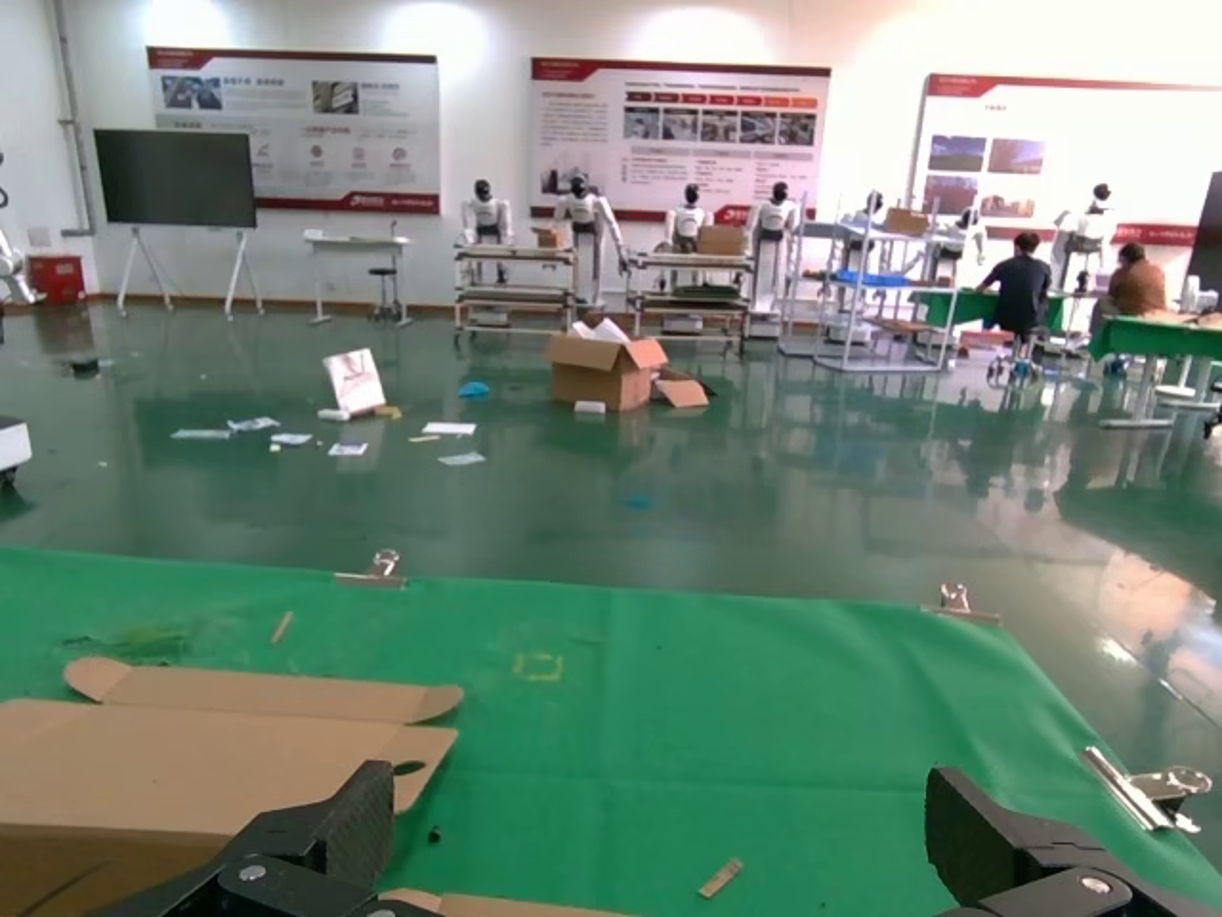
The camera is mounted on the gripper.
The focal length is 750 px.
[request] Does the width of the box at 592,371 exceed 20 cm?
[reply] Yes
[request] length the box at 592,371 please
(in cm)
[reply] 58.3 cm
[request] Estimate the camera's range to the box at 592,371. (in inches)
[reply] 168.5 in
